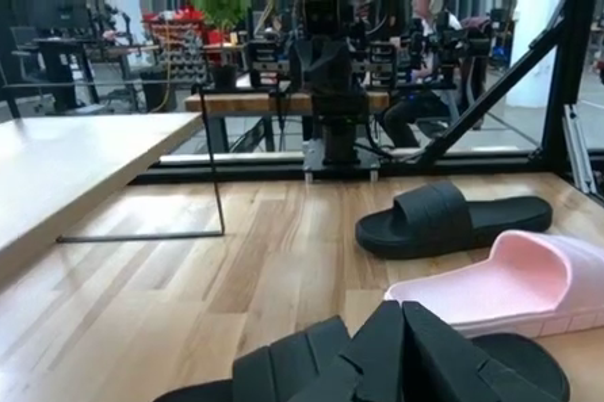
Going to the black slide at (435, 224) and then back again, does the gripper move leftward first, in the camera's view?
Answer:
no
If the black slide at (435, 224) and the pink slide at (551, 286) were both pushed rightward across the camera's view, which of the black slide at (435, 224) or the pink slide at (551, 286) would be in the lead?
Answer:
the pink slide
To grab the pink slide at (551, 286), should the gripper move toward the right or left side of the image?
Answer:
right
